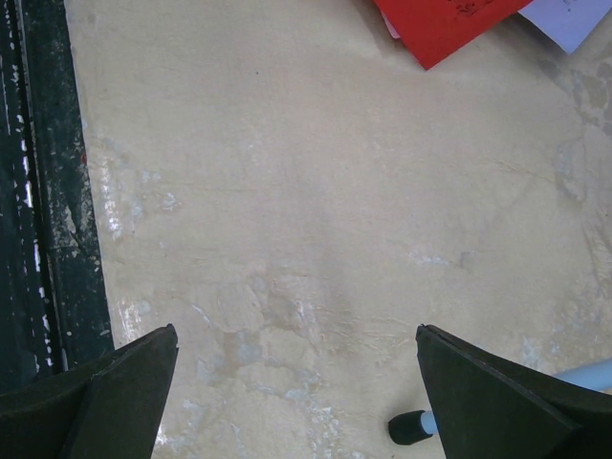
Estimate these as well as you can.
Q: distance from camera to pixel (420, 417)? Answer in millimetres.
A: 265 millimeters
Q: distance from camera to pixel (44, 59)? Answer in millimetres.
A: 318 millimeters
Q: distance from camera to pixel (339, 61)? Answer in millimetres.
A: 327 millimeters
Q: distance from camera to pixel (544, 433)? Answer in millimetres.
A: 71 millimeters
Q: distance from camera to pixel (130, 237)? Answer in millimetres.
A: 292 millimeters
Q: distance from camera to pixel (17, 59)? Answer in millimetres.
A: 305 millimeters
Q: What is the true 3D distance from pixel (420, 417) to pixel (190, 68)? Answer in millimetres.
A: 297 millimeters
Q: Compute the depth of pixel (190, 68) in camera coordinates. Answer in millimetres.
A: 316 millimeters
